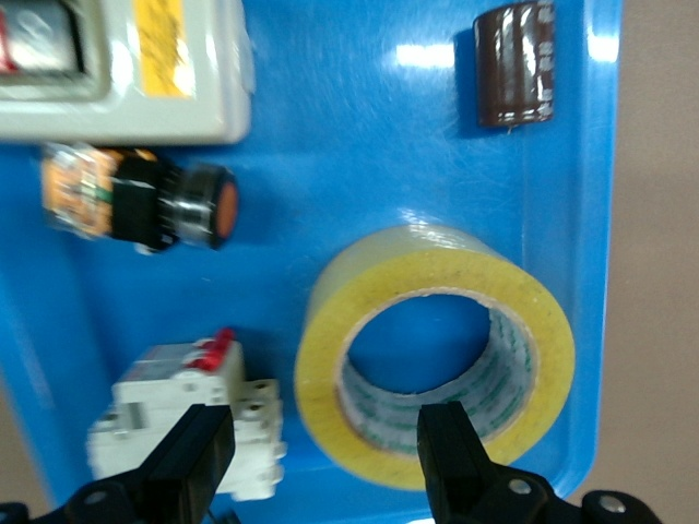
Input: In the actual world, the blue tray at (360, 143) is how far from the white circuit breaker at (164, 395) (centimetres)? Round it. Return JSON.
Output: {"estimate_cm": 14}
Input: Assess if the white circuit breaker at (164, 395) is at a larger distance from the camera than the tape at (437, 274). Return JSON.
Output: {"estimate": true}
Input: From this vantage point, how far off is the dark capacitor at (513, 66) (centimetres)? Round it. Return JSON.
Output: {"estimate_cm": 16}
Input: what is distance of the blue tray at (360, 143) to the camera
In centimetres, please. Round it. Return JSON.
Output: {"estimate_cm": 19}
